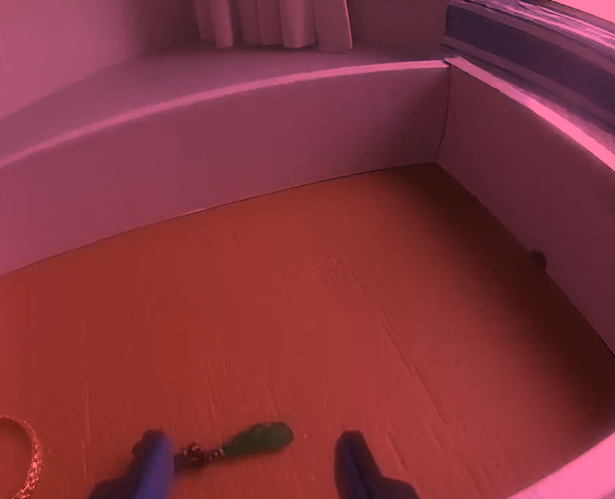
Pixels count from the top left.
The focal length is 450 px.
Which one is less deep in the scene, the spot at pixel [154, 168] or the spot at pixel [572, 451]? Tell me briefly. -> Closer: the spot at pixel [572, 451]
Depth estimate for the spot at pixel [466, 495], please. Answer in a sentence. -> I'd estimate 18 centimeters.
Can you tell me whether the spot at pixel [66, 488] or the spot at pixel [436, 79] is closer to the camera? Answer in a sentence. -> That's the spot at pixel [66, 488].
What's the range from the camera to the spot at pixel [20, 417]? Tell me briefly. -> 21 centimeters from the camera.
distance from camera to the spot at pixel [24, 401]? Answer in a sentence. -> It's 22 centimeters away.
